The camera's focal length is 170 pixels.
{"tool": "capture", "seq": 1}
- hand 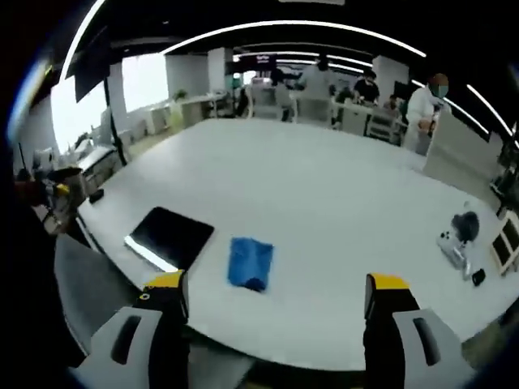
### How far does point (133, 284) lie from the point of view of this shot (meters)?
about 0.23 m

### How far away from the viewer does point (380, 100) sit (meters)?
about 2.79 m

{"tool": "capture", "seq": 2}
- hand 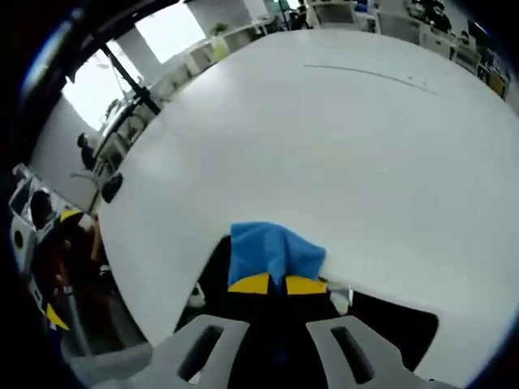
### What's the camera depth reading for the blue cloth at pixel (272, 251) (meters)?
about 0.11 m

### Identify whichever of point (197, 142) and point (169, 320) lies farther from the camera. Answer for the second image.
point (197, 142)

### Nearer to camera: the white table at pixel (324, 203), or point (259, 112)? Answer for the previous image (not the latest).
the white table at pixel (324, 203)

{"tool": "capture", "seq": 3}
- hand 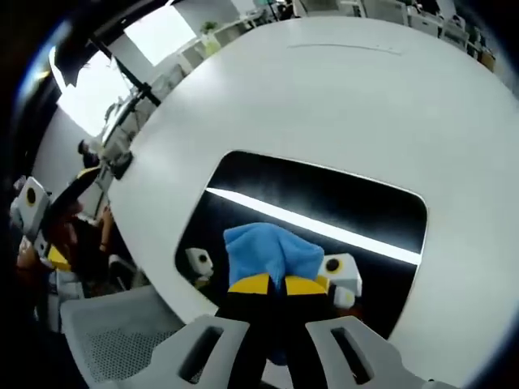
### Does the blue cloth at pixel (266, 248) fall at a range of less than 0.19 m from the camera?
yes

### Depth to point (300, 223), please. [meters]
about 0.14 m

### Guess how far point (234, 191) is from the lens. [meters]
about 0.18 m

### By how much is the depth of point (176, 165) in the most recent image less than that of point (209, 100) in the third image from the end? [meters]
3.79 m

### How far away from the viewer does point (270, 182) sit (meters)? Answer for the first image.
about 0.52 m

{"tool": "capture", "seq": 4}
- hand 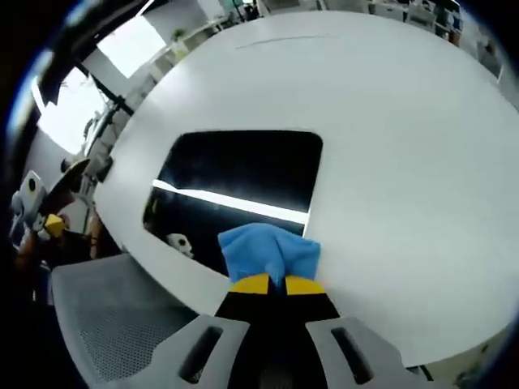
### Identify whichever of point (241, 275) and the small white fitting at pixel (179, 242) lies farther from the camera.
the small white fitting at pixel (179, 242)

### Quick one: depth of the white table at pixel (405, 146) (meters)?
about 0.13 m

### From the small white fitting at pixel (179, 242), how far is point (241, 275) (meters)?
about 0.09 m

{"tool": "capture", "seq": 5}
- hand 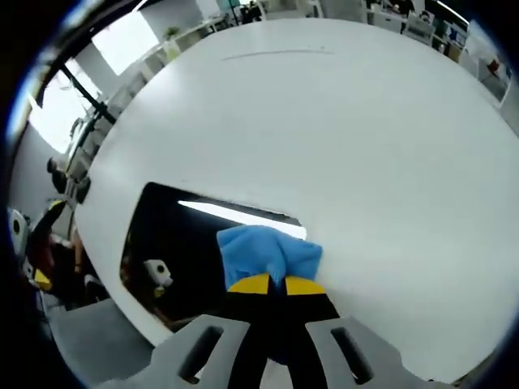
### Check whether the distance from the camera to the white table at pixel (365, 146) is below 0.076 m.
no

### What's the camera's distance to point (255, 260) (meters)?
about 0.12 m

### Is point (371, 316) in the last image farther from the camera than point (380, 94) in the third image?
no

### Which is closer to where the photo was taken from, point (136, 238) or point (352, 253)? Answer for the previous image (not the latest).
point (352, 253)

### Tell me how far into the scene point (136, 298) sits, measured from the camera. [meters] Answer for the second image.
about 0.16 m

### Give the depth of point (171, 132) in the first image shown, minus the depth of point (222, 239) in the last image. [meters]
3.54 m

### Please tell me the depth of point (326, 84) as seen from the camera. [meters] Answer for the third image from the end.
about 0.21 m

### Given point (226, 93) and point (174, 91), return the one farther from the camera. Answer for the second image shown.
point (174, 91)

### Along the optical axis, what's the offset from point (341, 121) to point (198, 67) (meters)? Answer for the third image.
about 0.37 m

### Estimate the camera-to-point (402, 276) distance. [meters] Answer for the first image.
about 0.25 m

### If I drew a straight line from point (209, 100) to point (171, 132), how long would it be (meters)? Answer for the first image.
about 1.39 m

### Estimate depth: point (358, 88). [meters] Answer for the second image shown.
about 0.21 m

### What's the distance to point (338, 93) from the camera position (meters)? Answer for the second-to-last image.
about 0.18 m

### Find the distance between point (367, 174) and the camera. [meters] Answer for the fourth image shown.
about 0.14 m

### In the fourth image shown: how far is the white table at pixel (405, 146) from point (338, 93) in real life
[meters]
about 0.11 m

